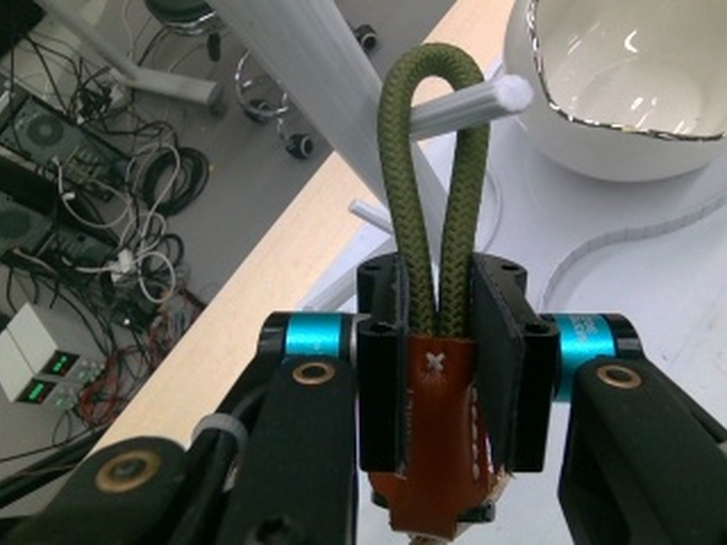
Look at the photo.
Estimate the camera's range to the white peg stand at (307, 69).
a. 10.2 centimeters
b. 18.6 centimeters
a. 10.2 centimeters
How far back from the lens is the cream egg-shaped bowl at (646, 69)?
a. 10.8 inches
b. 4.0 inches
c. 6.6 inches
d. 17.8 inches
a. 10.8 inches
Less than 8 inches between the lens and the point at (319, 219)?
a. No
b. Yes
a. No
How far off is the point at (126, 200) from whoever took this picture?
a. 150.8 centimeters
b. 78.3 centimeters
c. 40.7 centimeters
a. 150.8 centimeters
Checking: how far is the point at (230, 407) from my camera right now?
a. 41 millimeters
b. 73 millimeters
b. 73 millimeters
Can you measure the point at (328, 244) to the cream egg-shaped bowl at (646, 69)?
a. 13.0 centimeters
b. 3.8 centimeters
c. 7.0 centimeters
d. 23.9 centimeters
d. 23.9 centimeters
